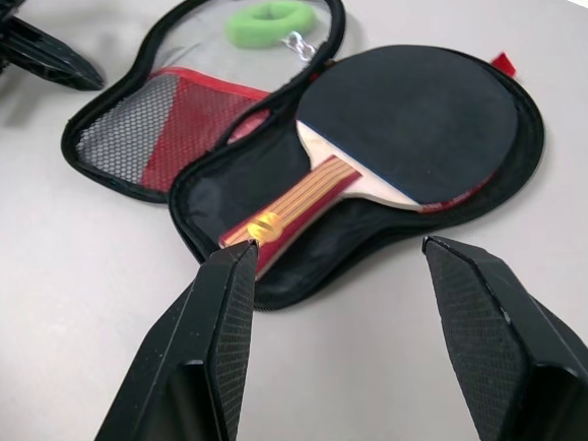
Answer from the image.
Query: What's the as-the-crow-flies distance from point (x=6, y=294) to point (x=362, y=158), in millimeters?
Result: 233 millimetres
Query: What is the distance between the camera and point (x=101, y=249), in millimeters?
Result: 249 millimetres
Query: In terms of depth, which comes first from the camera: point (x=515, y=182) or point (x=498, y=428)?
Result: Point (x=498, y=428)
